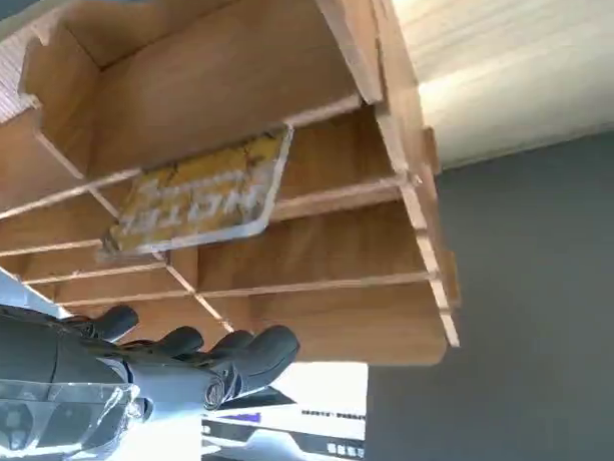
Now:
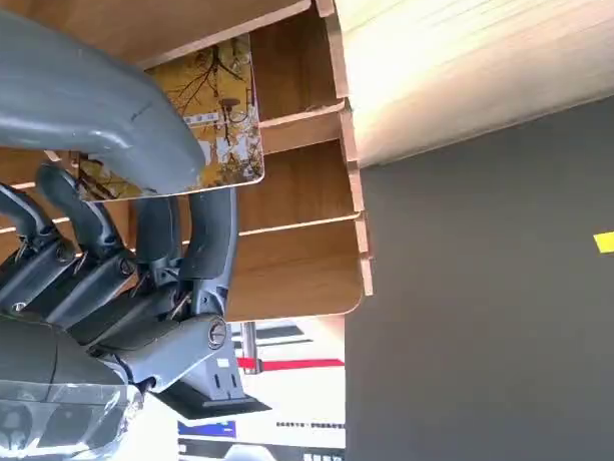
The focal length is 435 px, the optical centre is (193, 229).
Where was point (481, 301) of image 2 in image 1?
[526, 339]
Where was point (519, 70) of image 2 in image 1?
[591, 73]
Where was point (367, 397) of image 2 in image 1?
[388, 436]
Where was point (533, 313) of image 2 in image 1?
[590, 360]
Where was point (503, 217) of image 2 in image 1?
[558, 242]
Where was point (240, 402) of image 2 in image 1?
[266, 395]
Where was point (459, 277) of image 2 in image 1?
[501, 308]
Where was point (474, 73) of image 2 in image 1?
[533, 77]
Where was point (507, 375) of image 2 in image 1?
[554, 430]
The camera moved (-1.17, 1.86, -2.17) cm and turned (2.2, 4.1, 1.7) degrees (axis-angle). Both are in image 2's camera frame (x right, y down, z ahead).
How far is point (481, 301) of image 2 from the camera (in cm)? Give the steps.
Same point in image 1: (526, 339)
Lens distortion: small
Without the rotation = (526, 339) rotated by (-2.2, -4.1, -1.7) degrees = (485, 342)
Parallax in y = 342 - 301 = 41 px
Pixels from centre = 342 - 229 = 113 px
Depth = (focal length * move down - pixels from centre * move ahead) / parallax = (435 * 1.86 - 113 * (-2.17)) / 41 = (809.1 - (-245.21)) / 41 = 1054.31 / 41 = 25.7 cm
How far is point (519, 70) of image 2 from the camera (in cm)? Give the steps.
Same point in image 1: (591, 73)
Lens distortion: small
Without the rotation = (591, 73) rotated by (-2.2, -4.1, -1.7) degrees = (529, 90)
Parallax in y = 90 - 70 = 20 px
Pixels from centre = 90 - 229 = -139 px
Depth = (focal length * move down - pixels from centre * move ahead) / parallax = (435 * 1.86 - (-139) * (-2.17)) / 20 = (809.1 - 301.63) / 20 = 507.47 / 20 = 25.4 cm
